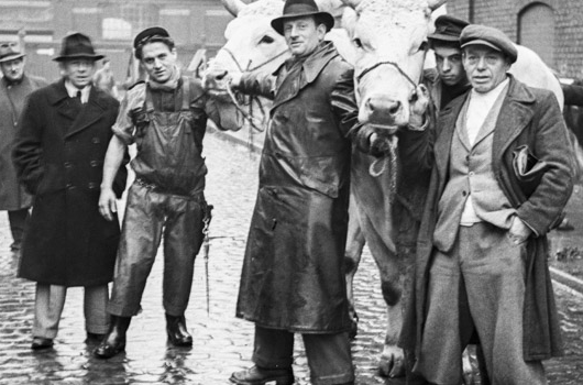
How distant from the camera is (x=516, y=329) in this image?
535 cm

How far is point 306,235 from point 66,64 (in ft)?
8.60

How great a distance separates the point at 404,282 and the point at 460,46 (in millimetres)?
1397

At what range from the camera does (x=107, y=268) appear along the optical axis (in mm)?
7688

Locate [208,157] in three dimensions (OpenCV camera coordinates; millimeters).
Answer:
(-1640, -685, 22961)

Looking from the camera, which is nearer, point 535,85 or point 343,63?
point 343,63

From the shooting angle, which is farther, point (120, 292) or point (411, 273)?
point (120, 292)

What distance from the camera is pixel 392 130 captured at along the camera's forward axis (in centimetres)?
537

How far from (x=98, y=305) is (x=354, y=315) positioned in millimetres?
1766

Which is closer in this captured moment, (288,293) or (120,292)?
(288,293)

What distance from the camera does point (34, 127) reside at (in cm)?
774

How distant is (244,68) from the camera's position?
720 centimetres

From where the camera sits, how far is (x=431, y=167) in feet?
19.6

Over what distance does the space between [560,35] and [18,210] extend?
9.86 meters

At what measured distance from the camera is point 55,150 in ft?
25.3

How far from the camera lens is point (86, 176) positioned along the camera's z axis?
7658 mm

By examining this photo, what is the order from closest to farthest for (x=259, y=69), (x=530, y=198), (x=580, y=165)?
1. (x=530, y=198)
2. (x=259, y=69)
3. (x=580, y=165)

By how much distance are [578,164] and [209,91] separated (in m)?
8.35

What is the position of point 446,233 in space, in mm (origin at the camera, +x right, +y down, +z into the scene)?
(743, 198, 5556)

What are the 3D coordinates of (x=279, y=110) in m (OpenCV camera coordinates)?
(-0.06, -0.44, 6.27)

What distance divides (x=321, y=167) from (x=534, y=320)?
56.3 inches

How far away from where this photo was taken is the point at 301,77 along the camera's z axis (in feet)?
20.3

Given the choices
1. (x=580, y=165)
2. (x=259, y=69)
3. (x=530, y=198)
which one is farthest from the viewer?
(x=580, y=165)
